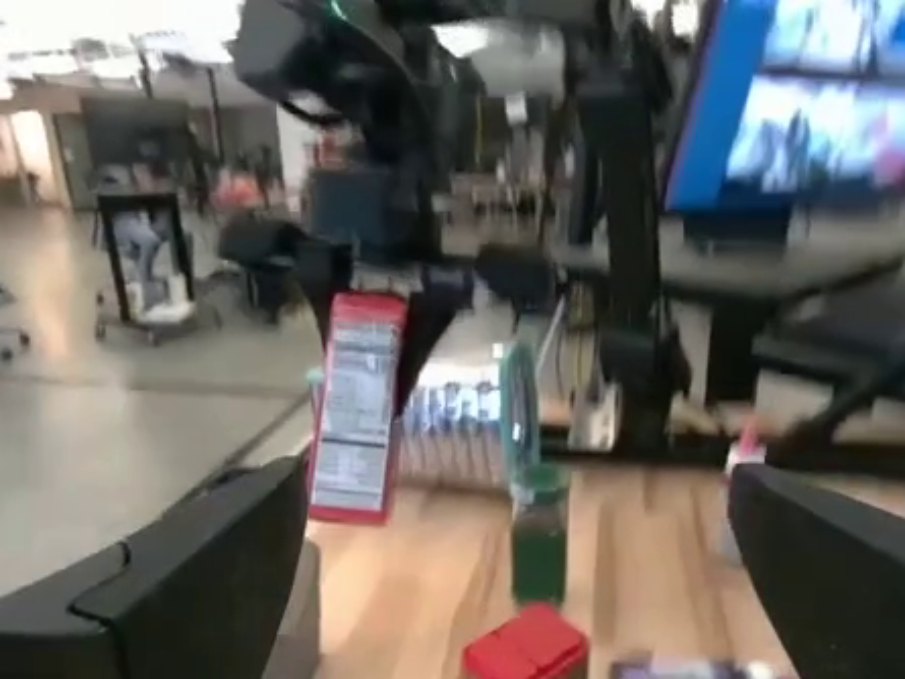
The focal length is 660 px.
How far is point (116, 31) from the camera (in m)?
3.78
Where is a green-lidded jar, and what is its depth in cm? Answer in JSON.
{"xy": [539, 484], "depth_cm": 50.8}
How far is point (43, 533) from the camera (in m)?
1.85
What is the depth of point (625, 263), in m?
0.66
